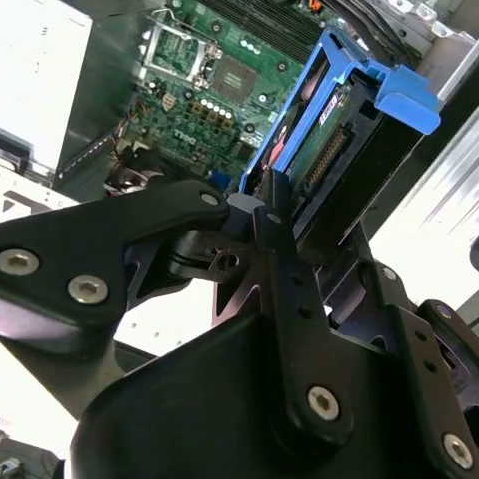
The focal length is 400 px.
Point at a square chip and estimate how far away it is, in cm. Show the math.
Position in the image: (235, 79)
Edge pixels: (217, 70), (251, 90)
Size in the image = sqrt((251 - 217)^2 + (90 - 70)^2) = 39 px
True size: about 4.1 cm
Depth = focal length * true size / size in the image = 400 * 4.1 / 39 = 42.1 cm
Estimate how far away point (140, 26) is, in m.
0.361
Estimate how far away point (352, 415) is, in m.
0.066
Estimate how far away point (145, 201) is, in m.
0.096
